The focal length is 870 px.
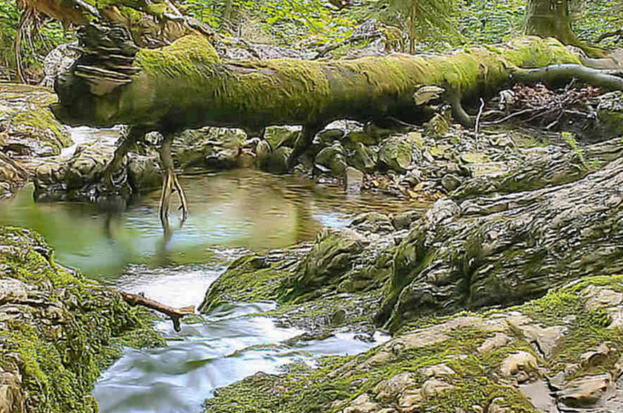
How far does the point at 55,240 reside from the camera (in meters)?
10.6

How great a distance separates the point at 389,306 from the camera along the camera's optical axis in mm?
6874

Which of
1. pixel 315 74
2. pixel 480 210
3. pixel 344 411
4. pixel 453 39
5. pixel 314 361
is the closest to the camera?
pixel 344 411

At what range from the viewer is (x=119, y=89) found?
7.64 meters

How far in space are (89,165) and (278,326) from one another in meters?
7.47

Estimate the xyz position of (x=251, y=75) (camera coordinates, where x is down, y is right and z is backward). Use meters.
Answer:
(-1.41, -0.67, -9.53)

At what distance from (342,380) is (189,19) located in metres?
7.43

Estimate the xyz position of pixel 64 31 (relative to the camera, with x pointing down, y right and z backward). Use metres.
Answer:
(-3.44, -4.87, -16.99)

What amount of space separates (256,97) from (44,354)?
17.3 ft

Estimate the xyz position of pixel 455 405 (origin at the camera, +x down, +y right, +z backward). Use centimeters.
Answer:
(93, 67, -412)

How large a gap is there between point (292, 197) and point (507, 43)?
4599 millimetres

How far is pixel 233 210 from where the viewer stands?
1327cm

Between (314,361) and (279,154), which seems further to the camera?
(279,154)

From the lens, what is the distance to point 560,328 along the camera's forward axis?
4.72m

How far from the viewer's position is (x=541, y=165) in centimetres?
915

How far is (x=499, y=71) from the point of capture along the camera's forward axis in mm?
13901

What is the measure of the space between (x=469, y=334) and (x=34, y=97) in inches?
504

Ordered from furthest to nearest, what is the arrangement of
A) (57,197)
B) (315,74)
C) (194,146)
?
1. (194,146)
2. (57,197)
3. (315,74)

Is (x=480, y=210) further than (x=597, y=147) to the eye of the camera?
No

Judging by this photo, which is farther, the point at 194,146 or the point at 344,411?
the point at 194,146

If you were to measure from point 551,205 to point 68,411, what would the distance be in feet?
12.1

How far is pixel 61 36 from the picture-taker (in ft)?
66.2

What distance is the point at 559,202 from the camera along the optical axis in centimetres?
644
